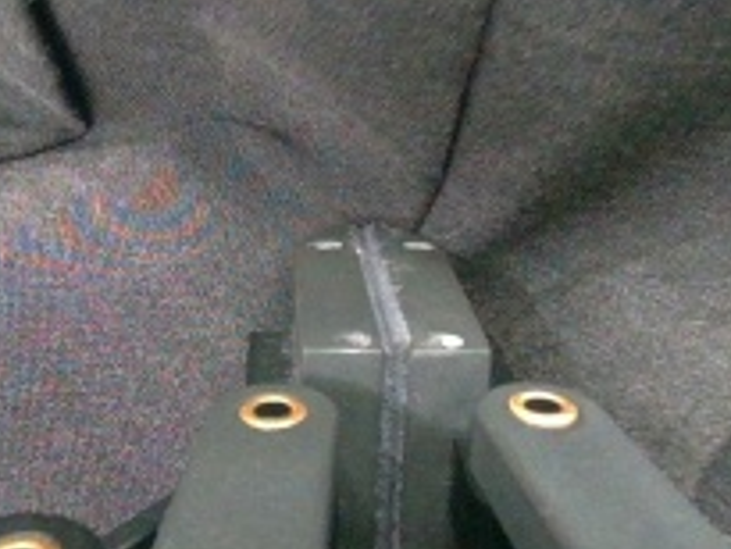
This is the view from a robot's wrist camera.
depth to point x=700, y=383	10 centimetres
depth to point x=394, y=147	13 centimetres
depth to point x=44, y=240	14 centimetres
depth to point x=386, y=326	9 centimetres
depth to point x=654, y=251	11 centimetres
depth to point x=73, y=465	12 centimetres
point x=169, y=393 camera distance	13 centimetres
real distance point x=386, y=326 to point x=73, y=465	6 centimetres
